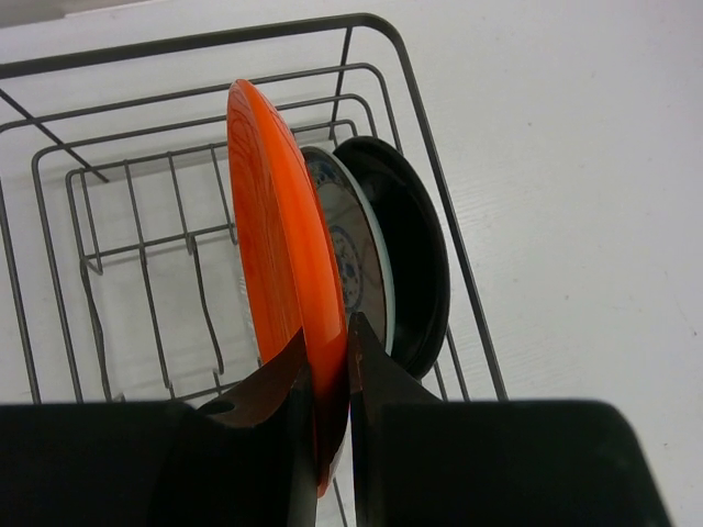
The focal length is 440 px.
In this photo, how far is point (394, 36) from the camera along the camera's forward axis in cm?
24.8

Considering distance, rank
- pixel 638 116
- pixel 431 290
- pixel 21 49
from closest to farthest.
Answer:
1. pixel 431 290
2. pixel 21 49
3. pixel 638 116

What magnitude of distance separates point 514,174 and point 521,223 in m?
0.043

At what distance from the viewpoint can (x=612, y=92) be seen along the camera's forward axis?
39.6cm

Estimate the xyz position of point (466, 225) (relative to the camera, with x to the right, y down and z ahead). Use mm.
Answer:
(93, -34, 360)

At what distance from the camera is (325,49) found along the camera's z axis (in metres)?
0.361

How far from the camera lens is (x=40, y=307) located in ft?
1.008

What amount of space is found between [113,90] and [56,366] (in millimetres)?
211

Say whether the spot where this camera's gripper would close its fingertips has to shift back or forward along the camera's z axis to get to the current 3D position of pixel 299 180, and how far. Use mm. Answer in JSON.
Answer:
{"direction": "back", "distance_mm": 33}

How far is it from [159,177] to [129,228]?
1.78 inches

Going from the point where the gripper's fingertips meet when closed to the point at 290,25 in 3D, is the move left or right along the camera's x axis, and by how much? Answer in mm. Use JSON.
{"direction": "left", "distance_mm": 30}

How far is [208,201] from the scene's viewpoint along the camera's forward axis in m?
0.332

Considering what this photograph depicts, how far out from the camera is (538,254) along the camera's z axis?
365 millimetres

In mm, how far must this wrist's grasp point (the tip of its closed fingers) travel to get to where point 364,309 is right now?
96

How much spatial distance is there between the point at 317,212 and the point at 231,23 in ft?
1.032

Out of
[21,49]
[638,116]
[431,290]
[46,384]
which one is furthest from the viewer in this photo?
[638,116]

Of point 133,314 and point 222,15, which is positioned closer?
point 133,314

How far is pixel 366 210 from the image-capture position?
19.9 centimetres

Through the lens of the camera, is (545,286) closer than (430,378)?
No

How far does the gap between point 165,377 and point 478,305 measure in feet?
0.739

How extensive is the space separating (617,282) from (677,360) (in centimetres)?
8.5

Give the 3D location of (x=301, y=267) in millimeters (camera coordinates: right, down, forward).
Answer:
(-13, 0, 109)

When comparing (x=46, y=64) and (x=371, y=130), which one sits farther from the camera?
(x=371, y=130)

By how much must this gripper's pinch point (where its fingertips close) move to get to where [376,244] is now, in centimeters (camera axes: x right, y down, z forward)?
(1.5, -2.9, 4.5)

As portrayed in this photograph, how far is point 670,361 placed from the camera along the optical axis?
370 millimetres

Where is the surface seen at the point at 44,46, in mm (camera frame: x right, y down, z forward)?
(-238, -169, 330)

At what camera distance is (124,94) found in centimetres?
33.4
